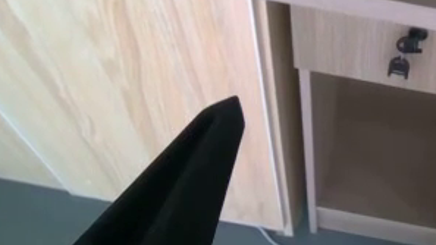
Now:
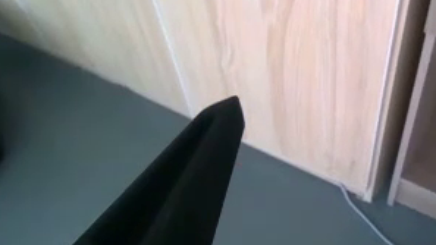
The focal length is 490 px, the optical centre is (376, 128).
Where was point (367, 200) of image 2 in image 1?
[289, 234]
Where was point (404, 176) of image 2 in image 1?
[320, 204]
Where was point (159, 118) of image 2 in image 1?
[32, 199]
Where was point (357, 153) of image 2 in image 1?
[262, 195]
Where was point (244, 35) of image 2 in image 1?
[97, 103]
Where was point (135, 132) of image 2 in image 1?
[6, 223]
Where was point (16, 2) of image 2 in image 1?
out of view
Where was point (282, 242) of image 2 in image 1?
out of view
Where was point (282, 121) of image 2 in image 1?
hidden
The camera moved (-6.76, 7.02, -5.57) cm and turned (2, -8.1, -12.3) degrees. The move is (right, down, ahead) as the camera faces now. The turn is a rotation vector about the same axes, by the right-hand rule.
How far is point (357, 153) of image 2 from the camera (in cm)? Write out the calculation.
Same point in image 1: (262, 195)
Lens distortion: small
Corrected for the turn = (262, 195) rotated by (-2, 8.1, 12.3) degrees = (319, 193)
Disparity in y = 193 - 153 = 40 px
Pixels from centre = 193 - 128 = 65 px
Depth = (focal length * move down - pixels from centre * move ahead) / disparity = (490 * 7.02 - 65 * (-5.57)) / 40 = (3439.8 - (-362.05)) / 40 = 3801.85 / 40 = 95.0 cm
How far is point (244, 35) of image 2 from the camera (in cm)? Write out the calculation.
Same point in image 1: (97, 103)
Lens distortion: small
Corrected for the turn = (97, 103) rotated by (-2, 8.1, 12.3) degrees = (192, 73)
Disparity in x = 192 - 244 = -52 px
Pixels from centre = 192 - 376 = -184 px
Depth = (focal length * move right - pixels from centre * move ahead) / disparity = (490 * (-6.76) - (-184) * (-5.57)) / (-52) = (-3312.4 - 1024.88) / (-52) = -4337.28 / (-52) = 83.4 cm
